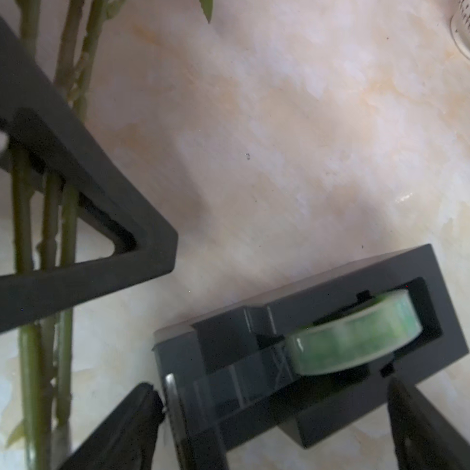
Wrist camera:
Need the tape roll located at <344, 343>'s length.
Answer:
I'd guess 4.6cm.
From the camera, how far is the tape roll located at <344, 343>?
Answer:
It's 10.3cm away.
